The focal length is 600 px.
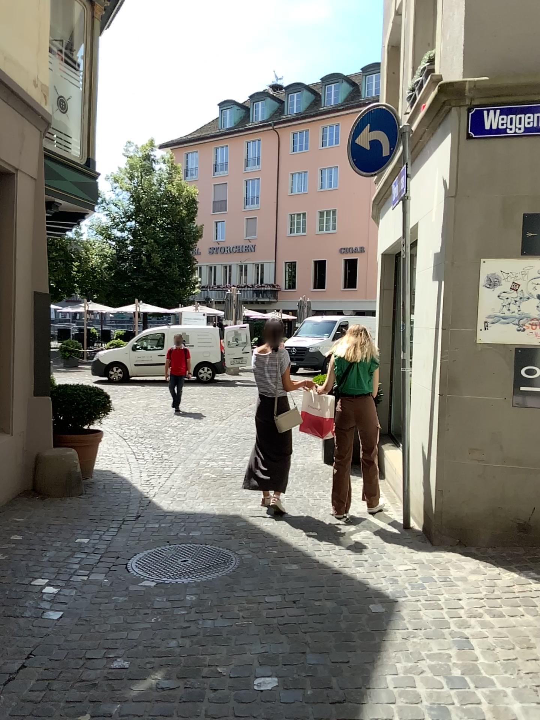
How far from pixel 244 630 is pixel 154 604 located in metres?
0.58

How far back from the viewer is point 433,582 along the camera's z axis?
11.3 feet

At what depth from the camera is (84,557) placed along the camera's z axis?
12.8ft

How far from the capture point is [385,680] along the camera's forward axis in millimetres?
2451

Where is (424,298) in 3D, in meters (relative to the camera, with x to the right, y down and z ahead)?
(1.10, -0.43, 4.29)

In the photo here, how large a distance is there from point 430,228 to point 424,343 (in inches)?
32.4

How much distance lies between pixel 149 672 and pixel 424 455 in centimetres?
252

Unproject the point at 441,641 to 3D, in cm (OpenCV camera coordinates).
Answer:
(79, 131, 276)

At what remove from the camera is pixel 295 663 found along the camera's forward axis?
2.60 m

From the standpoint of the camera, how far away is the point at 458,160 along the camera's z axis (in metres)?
4.06

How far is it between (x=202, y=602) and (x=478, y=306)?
260cm

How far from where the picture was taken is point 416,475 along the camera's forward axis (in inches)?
178

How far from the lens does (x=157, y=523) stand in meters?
4.73

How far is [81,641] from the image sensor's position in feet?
9.25

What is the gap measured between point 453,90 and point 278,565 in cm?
341

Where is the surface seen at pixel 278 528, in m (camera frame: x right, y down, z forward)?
(0.06, 1.32, 4.62)

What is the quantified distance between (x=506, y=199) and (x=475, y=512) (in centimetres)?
214

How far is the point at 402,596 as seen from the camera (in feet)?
10.7
